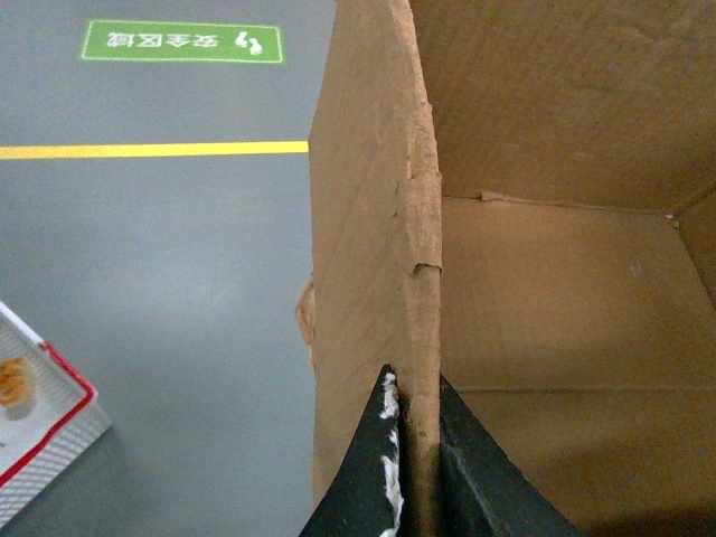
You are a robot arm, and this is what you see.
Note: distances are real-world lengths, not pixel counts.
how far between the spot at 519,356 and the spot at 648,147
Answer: 16.6 cm
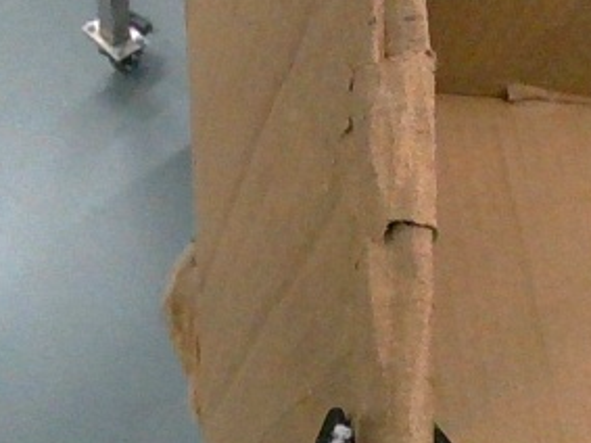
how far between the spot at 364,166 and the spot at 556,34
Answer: 25.0 cm
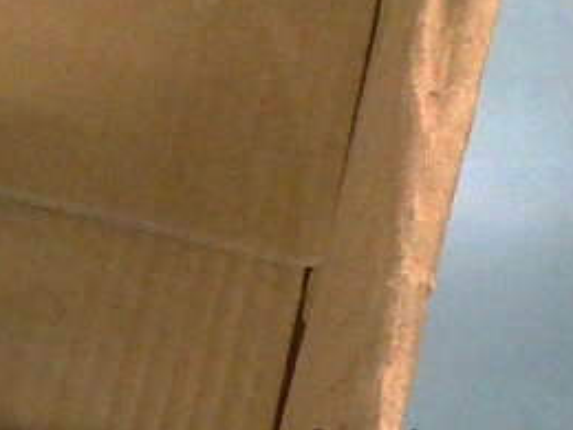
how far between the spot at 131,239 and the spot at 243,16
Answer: 9.1 cm
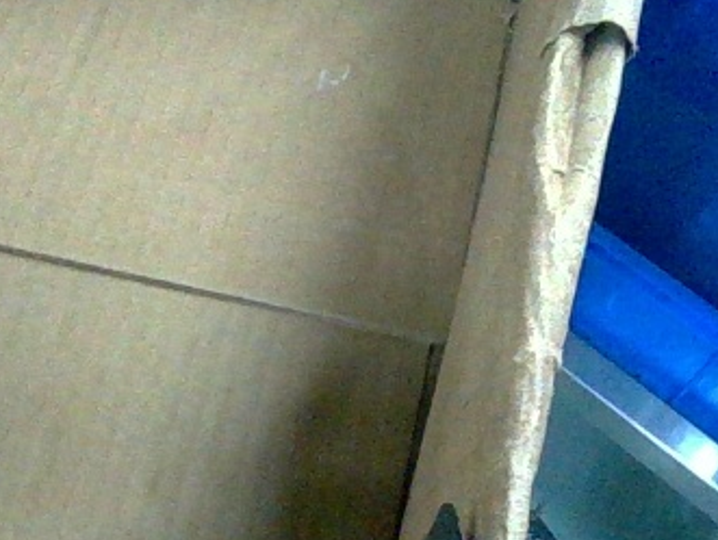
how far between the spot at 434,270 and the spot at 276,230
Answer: 5.3 cm
